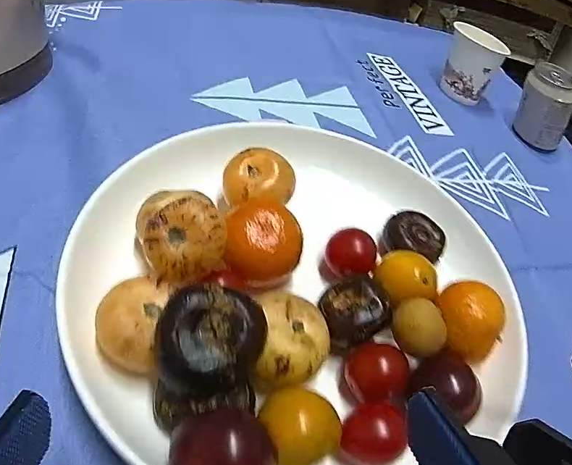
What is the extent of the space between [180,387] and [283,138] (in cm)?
19.6

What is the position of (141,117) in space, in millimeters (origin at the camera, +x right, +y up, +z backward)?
(-118, 97, -349)

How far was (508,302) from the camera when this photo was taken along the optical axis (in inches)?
9.68

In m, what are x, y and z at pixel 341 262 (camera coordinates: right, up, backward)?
(0.031, -0.016, -0.244)

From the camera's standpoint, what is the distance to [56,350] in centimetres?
20.2

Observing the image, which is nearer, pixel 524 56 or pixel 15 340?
pixel 15 340

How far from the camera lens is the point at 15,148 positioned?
0.987ft

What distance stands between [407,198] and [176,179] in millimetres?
157

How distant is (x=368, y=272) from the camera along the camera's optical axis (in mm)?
245

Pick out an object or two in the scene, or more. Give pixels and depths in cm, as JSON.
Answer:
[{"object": "paper cup", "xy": [473, 65], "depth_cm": 45.4}, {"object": "white plate", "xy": [363, 179], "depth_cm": 31.2}]

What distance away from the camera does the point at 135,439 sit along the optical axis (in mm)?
156

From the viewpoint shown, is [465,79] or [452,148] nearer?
[452,148]

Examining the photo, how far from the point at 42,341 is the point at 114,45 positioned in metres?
0.354

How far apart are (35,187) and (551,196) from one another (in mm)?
467

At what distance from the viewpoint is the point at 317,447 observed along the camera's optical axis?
0.165 metres

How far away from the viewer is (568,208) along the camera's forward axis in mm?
393

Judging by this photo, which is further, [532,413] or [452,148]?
[452,148]

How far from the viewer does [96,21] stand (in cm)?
46.4
